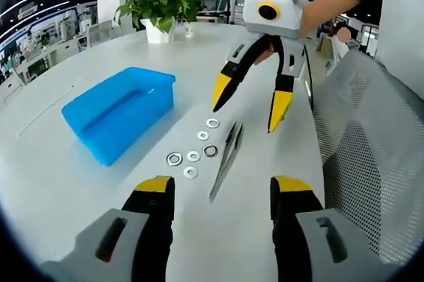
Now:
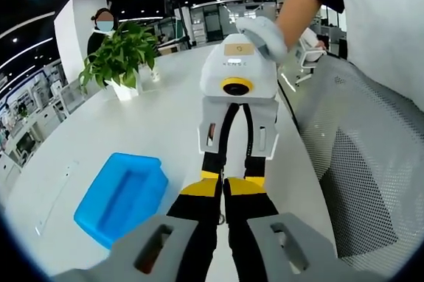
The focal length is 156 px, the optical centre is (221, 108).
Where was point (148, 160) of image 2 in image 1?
[162, 76]
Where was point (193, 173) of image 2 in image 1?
[201, 108]
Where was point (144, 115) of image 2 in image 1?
[168, 57]
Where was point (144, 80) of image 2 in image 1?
[178, 33]
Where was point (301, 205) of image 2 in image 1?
[300, 171]
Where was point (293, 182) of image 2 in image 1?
[297, 147]
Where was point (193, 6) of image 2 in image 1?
out of view
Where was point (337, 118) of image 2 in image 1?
[352, 106]
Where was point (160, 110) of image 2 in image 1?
[185, 57]
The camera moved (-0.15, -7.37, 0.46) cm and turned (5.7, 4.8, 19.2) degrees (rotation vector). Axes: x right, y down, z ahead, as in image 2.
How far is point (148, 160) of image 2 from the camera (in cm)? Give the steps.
Match in image 1: (162, 76)
Lens distortion: too large to triangulate
Estimated depth ≈ 22.1 cm
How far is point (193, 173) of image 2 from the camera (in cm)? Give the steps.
Match in image 1: (201, 108)
Lens distortion: too large to triangulate
Estimated depth ≈ 25.2 cm
